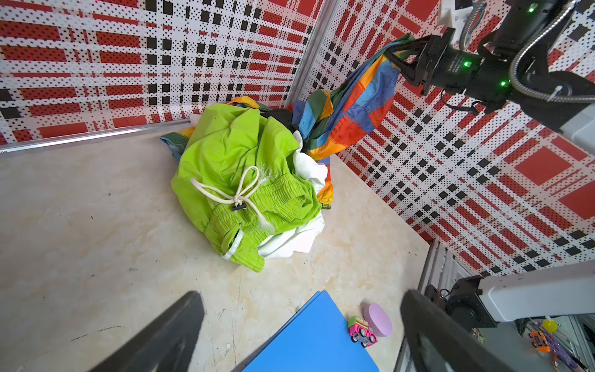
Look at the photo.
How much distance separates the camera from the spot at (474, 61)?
32.6 centimetres, roughly.

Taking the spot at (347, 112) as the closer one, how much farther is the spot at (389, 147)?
The spot at (389, 147) is 25.5 centimetres farther back.

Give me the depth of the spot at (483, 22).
That's 49.5 centimetres.

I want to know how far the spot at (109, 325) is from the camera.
The spot at (109, 325) sits about 27.8 centimetres away.

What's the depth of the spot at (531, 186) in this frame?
That's 54.0 centimetres.

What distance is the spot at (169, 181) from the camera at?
Depth: 44.5 centimetres.

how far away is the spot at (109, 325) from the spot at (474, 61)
Roughly 63.9 centimetres in a straight line.

